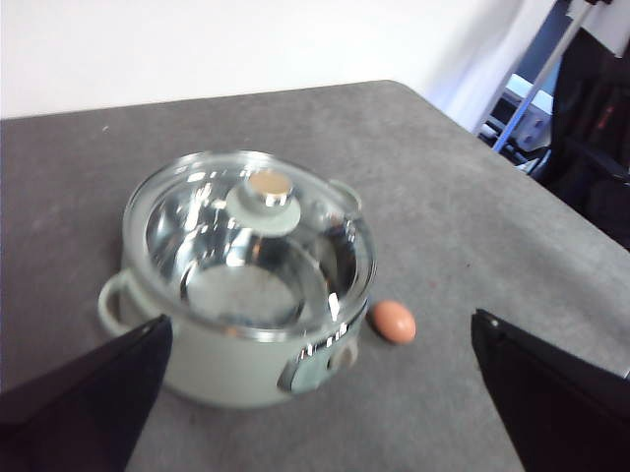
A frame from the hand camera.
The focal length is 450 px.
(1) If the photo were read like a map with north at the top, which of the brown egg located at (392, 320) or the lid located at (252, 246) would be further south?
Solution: The brown egg.
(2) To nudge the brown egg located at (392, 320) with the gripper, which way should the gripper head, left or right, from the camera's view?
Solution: Right.
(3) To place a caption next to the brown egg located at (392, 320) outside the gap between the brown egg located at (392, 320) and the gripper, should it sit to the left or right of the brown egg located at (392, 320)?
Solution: Right.
